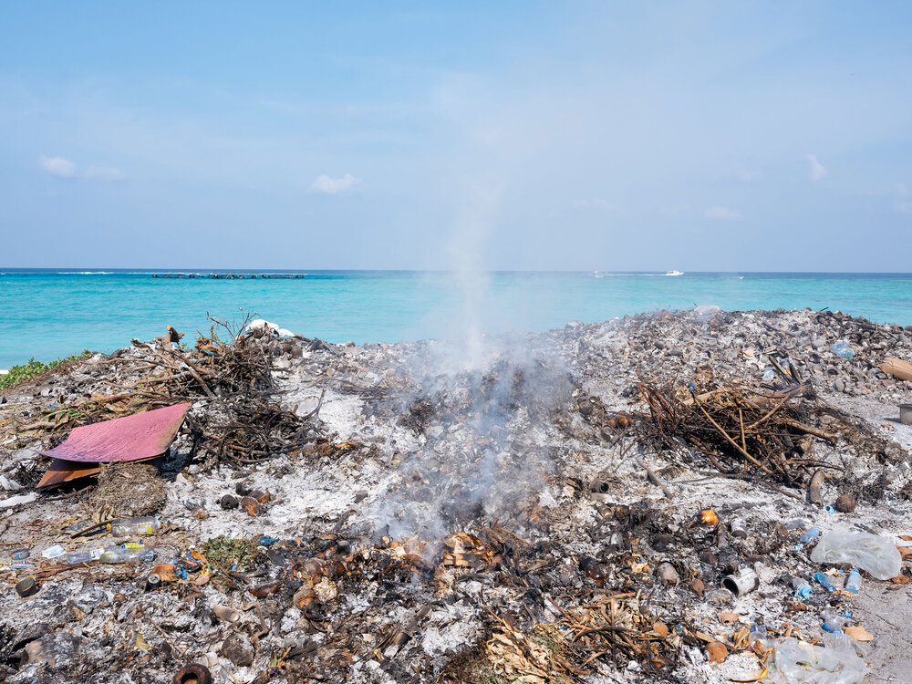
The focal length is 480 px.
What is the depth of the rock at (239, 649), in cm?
273.0
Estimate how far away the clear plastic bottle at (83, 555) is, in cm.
339.8
